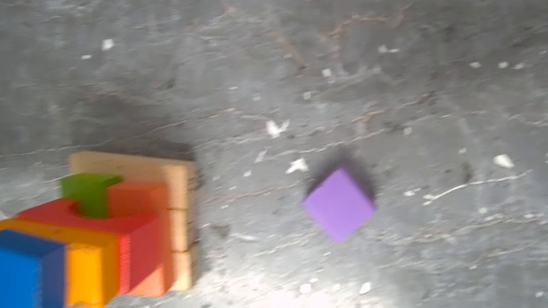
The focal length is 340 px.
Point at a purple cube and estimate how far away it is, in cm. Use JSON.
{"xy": [337, 203], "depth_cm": 18.4}
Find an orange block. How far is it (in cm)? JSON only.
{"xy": [91, 248], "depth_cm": 14.5}
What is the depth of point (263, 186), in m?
0.205
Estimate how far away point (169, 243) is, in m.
0.201
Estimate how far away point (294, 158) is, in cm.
19.9
